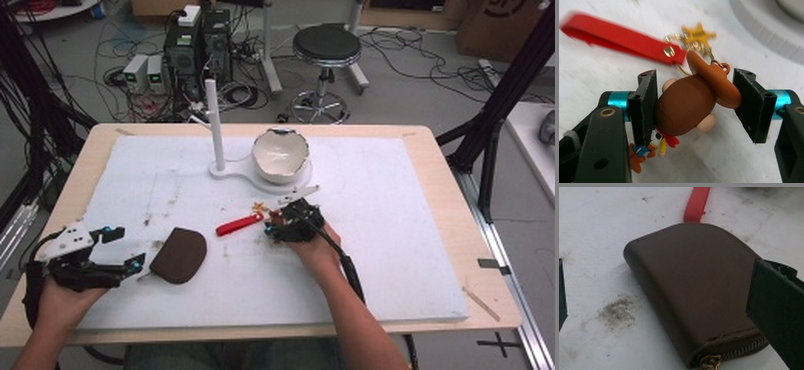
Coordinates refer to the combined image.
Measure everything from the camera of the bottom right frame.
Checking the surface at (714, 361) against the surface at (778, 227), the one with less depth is the surface at (714, 361).
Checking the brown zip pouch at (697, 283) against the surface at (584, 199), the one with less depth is the brown zip pouch at (697, 283).
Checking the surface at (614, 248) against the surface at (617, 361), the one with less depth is the surface at (617, 361).
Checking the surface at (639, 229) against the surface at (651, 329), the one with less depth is the surface at (651, 329).
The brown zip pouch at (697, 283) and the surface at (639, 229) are 4 inches apart.
